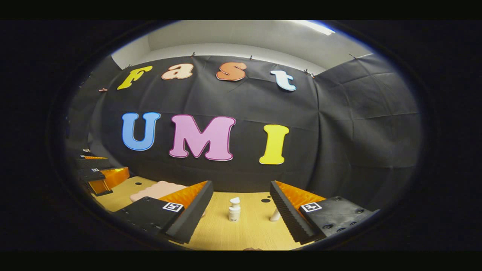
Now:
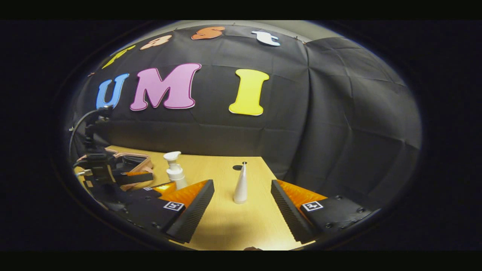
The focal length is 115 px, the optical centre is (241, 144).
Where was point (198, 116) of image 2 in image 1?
[235, 166]
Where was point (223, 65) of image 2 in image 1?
[253, 120]
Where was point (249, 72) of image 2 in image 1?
[274, 128]
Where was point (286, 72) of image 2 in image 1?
[301, 123]
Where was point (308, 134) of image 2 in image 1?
[316, 172]
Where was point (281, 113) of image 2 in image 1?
[297, 159]
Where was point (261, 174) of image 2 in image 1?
hidden
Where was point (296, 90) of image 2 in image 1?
[308, 138]
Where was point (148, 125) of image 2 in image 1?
[184, 168]
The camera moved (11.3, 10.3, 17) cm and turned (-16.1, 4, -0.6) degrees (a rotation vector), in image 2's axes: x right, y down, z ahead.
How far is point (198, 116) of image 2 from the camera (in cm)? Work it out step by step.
Match in image 1: (235, 166)
Lens distortion: too large to triangulate
Estimated depth ≈ 48.0 cm
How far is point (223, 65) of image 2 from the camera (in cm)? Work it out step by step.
Match in image 1: (253, 120)
Lens distortion: too large to triangulate
Estimated depth ≈ 38.4 cm
